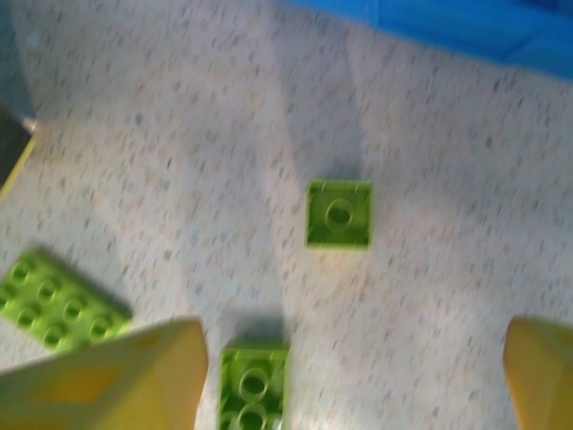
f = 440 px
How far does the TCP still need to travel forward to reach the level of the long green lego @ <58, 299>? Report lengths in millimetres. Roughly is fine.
Approx. 99 mm.
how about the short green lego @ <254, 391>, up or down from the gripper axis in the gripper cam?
Down.
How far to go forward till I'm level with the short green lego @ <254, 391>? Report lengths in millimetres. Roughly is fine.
Approx. 72 mm.
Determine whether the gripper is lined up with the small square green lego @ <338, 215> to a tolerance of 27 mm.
Nope.
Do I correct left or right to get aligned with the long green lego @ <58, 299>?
Left.
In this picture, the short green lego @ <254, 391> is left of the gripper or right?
Left.
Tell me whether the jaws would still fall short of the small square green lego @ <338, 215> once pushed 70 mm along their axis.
Yep.
